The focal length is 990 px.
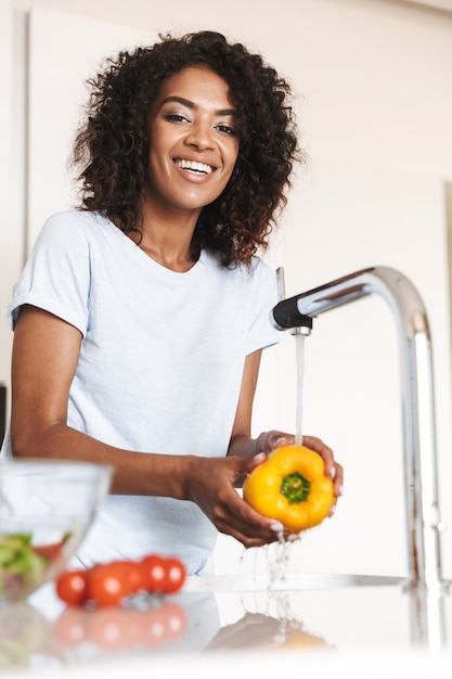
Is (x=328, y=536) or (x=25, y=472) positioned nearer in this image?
(x=25, y=472)

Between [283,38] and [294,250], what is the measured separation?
31.1 inches

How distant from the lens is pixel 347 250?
3.59 metres

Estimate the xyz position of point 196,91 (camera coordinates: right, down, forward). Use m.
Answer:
(-0.05, -0.45, 1.78)

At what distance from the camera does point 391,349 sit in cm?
362

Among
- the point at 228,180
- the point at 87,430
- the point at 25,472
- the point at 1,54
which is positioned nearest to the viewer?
the point at 25,472

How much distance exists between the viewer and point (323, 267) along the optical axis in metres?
3.53

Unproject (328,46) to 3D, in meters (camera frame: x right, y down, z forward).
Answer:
(0.39, -1.10, 3.70)

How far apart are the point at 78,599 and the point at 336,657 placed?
32 centimetres

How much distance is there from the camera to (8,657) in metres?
0.64

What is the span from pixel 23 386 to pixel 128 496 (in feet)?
0.80

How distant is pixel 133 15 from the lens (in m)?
3.31

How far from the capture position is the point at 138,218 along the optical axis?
1.77 meters

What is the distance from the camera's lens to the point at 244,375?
185 cm

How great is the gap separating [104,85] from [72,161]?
0.20 metres

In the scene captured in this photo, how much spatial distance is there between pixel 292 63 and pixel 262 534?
268cm

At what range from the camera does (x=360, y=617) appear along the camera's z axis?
0.89 m

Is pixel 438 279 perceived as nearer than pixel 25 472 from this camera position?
No

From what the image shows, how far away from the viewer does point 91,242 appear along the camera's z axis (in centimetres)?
162

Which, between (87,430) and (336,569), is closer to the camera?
(87,430)

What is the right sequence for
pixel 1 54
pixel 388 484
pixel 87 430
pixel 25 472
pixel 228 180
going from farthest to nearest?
1. pixel 388 484
2. pixel 1 54
3. pixel 228 180
4. pixel 87 430
5. pixel 25 472

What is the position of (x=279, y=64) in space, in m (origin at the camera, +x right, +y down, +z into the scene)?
(0.19, -0.99, 3.56)

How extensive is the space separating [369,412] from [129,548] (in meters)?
2.10
